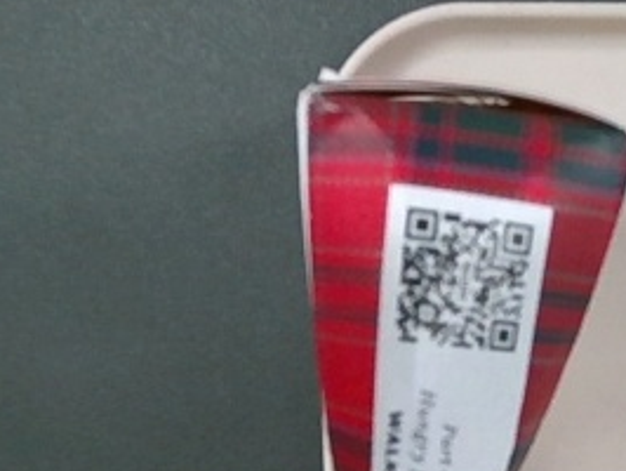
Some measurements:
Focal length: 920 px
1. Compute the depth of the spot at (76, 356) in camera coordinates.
24.4 cm
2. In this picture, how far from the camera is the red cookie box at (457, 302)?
10.7 cm
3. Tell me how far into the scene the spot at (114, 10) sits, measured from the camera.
23.6 cm
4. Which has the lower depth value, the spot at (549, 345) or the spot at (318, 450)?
the spot at (549, 345)
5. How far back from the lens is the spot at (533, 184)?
10.5 cm
